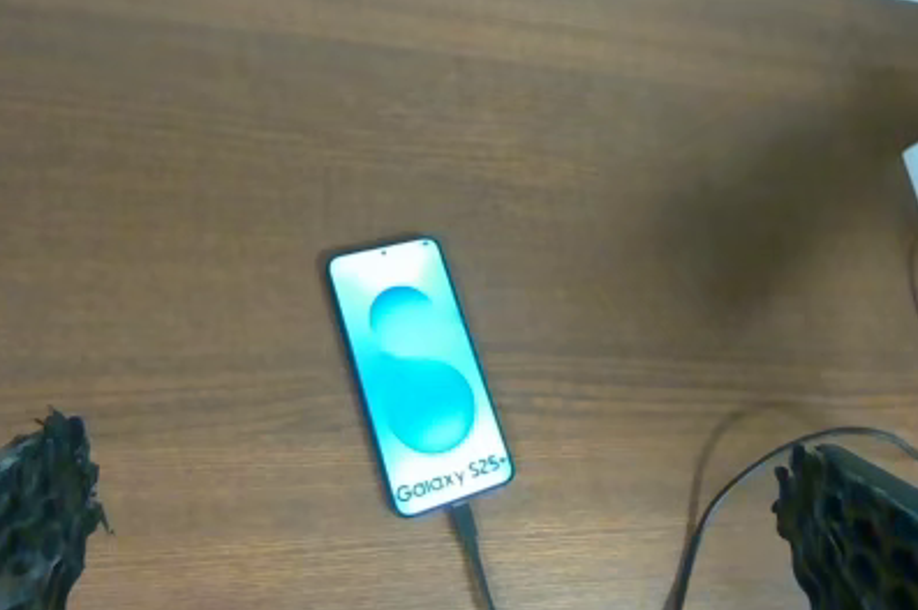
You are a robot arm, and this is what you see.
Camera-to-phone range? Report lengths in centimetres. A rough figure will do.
approx. 46 cm

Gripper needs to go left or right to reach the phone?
left

